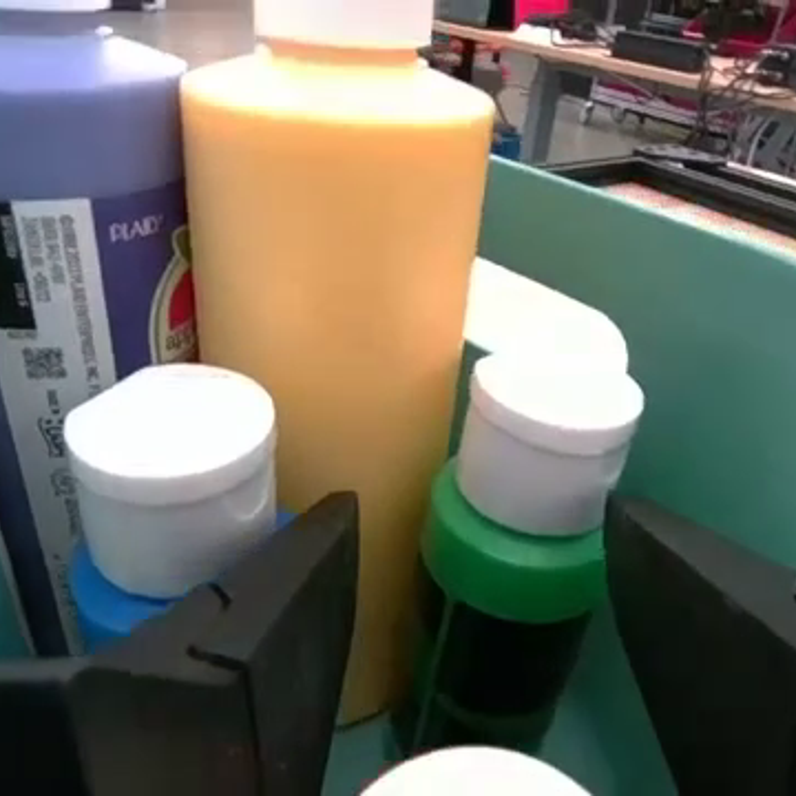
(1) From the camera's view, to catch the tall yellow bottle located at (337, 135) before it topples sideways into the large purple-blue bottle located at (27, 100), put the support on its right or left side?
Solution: left
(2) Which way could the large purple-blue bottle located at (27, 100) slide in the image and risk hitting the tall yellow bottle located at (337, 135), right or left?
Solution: right
